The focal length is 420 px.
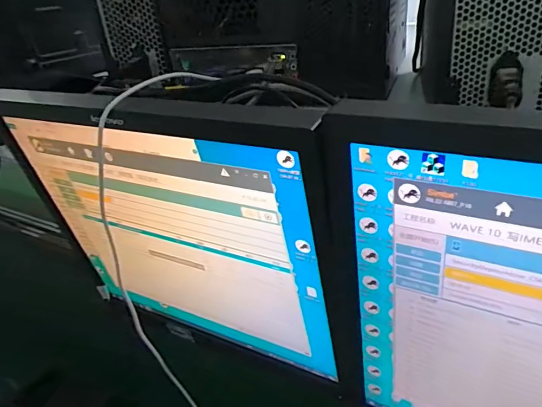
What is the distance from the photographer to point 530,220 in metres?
0.220

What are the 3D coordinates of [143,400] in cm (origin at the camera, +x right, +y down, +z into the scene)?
(-27.1, 42.2, 91.6)

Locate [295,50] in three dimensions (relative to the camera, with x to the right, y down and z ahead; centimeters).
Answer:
(2.8, -16.6, 46.2)

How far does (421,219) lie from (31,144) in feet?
1.264

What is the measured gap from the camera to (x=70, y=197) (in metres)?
0.488

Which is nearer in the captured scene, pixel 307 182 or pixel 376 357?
pixel 307 182

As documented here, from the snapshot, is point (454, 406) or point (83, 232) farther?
point (83, 232)

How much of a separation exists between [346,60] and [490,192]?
26.7cm

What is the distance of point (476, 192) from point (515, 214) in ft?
0.076

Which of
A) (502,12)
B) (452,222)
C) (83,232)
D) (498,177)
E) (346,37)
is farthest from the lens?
(83,232)

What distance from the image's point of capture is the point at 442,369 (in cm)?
32.7

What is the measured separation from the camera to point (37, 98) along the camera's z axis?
1.651 ft

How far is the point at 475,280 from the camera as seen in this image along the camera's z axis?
0.259 m

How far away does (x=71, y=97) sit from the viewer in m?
0.553

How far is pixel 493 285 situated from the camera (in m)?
0.254

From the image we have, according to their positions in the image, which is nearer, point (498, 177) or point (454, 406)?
point (498, 177)

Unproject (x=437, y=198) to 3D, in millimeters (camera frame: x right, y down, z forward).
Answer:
(98, -3, 244)

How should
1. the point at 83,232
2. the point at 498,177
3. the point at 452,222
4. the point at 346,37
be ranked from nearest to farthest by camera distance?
the point at 498,177
the point at 452,222
the point at 346,37
the point at 83,232

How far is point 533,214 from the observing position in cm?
21.8

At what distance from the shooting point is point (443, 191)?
0.785ft

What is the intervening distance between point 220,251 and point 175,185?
0.073 m

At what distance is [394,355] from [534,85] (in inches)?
9.50

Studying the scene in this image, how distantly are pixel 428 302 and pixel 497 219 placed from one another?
0.087 metres
